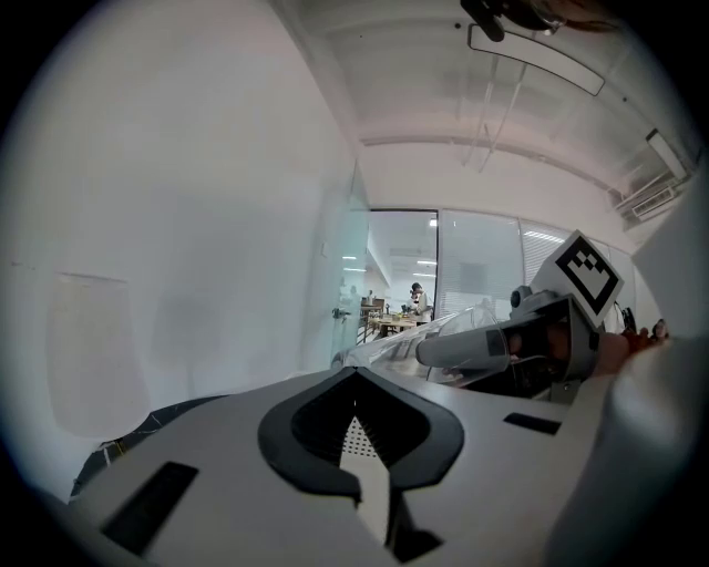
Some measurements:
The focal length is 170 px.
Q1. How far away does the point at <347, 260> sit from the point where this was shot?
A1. 1.45 m

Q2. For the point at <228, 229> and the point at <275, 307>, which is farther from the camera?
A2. the point at <275, 307>

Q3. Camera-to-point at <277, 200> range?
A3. 0.70 m

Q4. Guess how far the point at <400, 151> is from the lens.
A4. 2.05 m

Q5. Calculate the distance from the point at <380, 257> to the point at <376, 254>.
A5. 0.11 m

